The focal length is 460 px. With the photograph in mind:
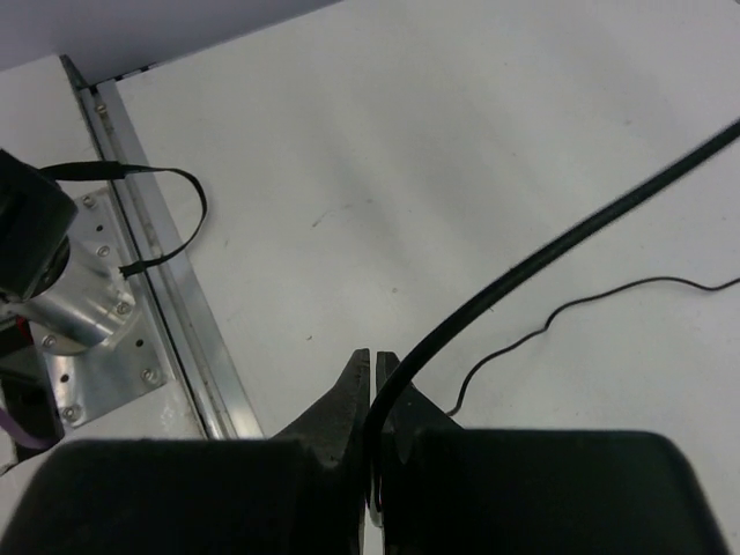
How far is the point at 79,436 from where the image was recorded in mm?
329

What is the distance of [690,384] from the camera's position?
0.360m

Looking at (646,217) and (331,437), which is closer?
(331,437)

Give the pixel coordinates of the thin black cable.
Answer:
(555, 249)

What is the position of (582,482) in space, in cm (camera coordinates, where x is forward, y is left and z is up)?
(3.2, -1.5, -1.4)

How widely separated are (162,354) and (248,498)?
1.191 ft

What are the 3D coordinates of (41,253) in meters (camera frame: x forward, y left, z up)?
(0.259, 0.193, 0.016)

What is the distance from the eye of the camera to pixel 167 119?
46.0cm

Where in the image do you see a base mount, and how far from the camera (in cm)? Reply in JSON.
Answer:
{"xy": [80, 312], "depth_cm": 32.5}

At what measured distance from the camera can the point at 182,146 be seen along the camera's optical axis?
44.7 cm

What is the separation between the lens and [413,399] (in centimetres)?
9.9

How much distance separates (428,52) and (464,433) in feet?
1.761

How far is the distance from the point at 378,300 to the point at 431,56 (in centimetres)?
29.2

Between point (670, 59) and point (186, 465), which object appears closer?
point (186, 465)

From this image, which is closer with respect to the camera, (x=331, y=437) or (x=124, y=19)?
(x=331, y=437)

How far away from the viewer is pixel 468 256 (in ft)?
1.323

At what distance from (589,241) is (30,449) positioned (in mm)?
484

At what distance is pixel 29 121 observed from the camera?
1.460 ft

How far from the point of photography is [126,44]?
1.633 feet
